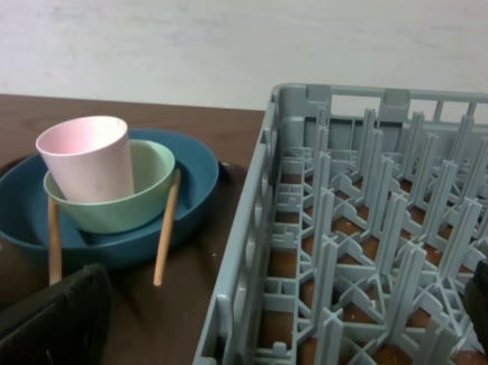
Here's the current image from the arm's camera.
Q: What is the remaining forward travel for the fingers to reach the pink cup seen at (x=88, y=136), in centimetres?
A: 25.2
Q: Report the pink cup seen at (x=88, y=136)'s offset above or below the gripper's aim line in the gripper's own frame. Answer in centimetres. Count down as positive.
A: 5.1
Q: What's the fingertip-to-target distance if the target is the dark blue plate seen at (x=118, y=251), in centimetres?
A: 22.8
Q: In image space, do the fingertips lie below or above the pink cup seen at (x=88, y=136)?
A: Below
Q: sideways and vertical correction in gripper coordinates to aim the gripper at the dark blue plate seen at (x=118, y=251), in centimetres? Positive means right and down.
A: -12.9, 10.9
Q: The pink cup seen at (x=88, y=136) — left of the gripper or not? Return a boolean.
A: True
